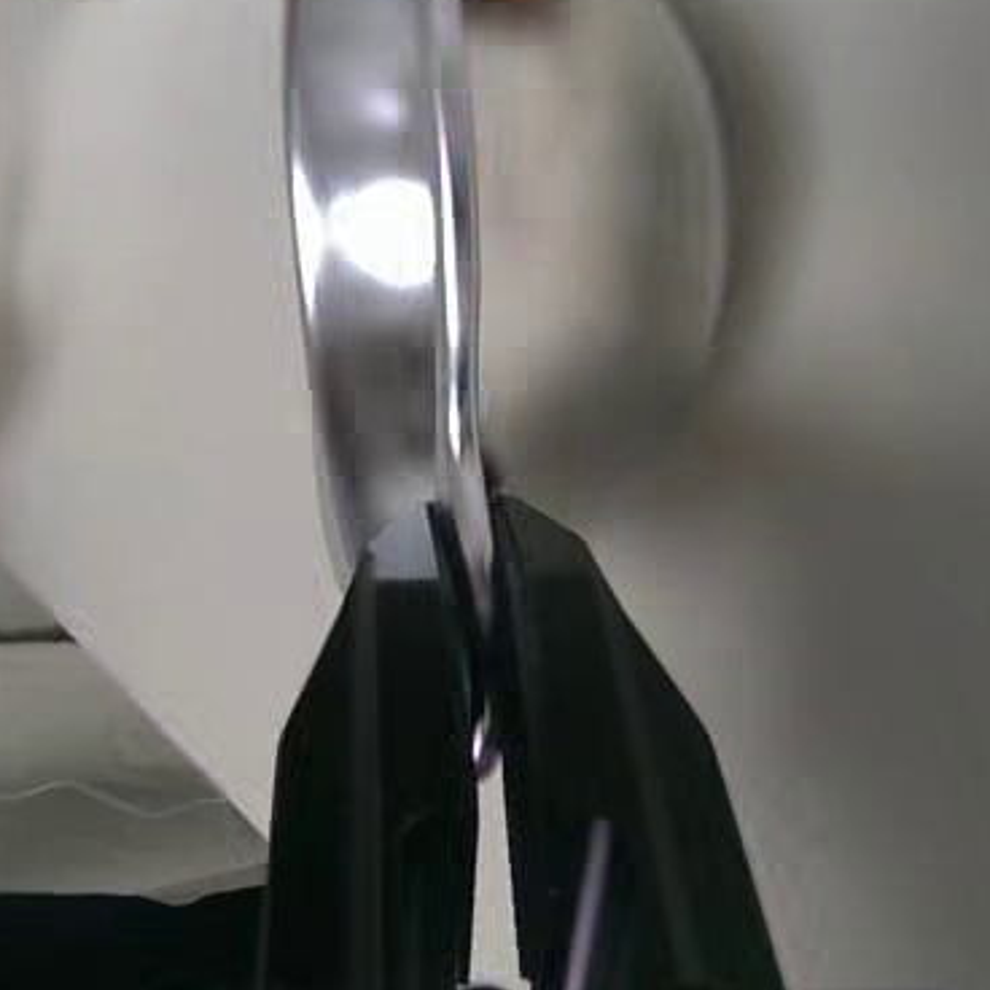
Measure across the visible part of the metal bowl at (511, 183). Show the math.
Real size ≈ 7.1 cm
Edge pixels: (291, 202), (723, 166)
Apparent size = √((723 − 291)² + (202 − 166)²) = 433 px
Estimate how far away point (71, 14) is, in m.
0.446
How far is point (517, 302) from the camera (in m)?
0.209
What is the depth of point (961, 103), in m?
0.145
